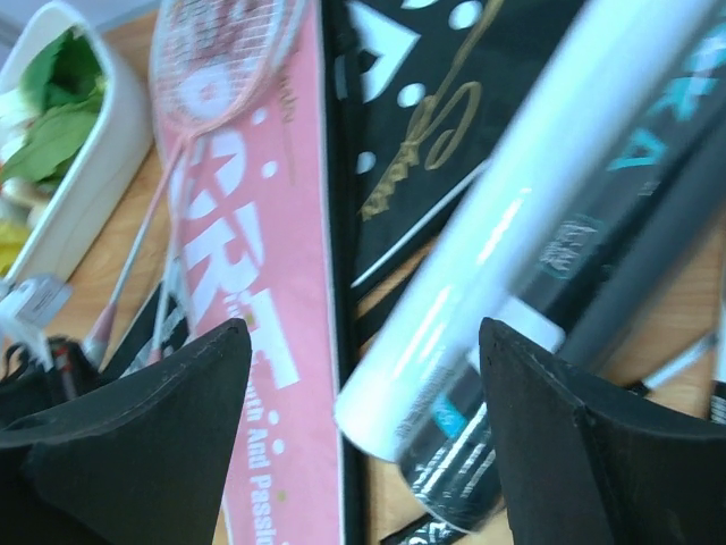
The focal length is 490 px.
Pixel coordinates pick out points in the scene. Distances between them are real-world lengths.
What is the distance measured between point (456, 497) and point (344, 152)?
0.912 ft

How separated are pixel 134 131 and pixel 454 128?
37.9 centimetres

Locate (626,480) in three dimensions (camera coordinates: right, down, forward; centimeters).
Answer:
(3.5, 2.7, 6.3)

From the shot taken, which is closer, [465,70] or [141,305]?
[465,70]

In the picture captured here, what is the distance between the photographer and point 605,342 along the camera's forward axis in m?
0.244

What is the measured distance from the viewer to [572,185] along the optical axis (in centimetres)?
27.1

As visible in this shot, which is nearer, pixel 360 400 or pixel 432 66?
pixel 360 400

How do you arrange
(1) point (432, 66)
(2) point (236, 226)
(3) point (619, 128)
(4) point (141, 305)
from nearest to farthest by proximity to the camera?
(3) point (619, 128)
(1) point (432, 66)
(2) point (236, 226)
(4) point (141, 305)

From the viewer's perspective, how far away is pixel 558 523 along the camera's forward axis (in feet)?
0.285

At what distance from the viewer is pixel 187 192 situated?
19.54 inches

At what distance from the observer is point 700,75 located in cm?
23.5

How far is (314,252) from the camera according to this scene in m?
0.399

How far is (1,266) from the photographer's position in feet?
1.900

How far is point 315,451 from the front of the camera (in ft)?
1.258

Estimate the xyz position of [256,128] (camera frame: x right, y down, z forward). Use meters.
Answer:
(-0.101, -0.137, 0.464)

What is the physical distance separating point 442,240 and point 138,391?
0.245 meters

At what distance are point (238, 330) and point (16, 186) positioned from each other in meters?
0.595

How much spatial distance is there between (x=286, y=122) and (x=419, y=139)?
0.133 metres

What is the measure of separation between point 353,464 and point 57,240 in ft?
1.444

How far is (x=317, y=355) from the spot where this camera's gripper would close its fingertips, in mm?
246

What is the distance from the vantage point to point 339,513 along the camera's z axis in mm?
361

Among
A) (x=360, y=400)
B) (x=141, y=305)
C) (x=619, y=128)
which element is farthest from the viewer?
(x=141, y=305)

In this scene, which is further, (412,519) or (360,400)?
(412,519)

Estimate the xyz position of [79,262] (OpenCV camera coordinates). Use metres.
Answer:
(-0.367, -0.013, 0.628)

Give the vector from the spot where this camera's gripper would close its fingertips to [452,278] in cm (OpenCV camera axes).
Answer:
(6.0, -1.3, 15.0)

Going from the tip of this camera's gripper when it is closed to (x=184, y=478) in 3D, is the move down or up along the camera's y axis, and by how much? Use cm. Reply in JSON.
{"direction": "down", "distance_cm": 2.4}

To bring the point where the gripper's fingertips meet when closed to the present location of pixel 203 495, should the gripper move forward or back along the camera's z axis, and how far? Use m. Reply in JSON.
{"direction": "back", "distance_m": 0.041}
